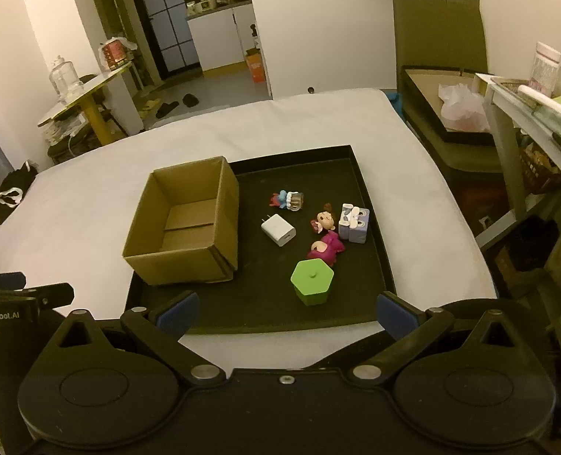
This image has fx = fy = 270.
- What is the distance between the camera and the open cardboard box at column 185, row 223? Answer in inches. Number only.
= 19.5
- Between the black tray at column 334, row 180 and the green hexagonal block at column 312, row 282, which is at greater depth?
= black tray
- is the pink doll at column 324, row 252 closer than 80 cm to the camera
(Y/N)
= Y.
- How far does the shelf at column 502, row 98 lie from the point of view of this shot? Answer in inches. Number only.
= 10.5
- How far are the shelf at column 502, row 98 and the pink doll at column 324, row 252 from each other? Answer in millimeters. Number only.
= 365
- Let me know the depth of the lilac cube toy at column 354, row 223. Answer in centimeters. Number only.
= 39.7
